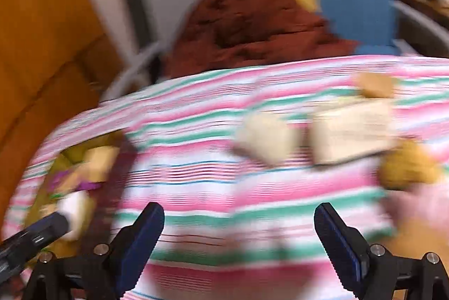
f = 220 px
Operator: teleop here, will the roll fit between the pads at 30 millimetres open?
Robot: no
